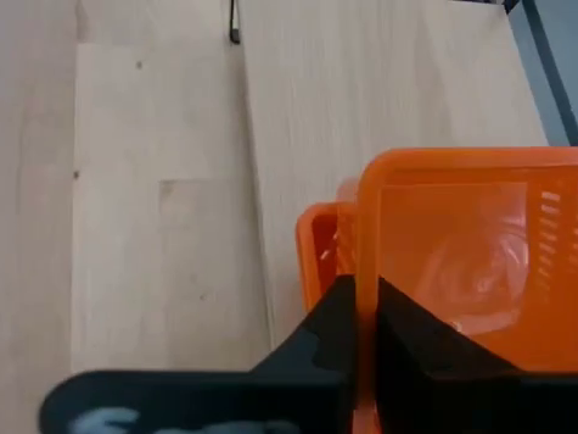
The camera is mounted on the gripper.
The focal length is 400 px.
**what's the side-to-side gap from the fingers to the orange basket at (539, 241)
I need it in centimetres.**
8.8 centimetres right

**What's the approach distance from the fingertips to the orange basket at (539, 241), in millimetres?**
around 64 millimetres

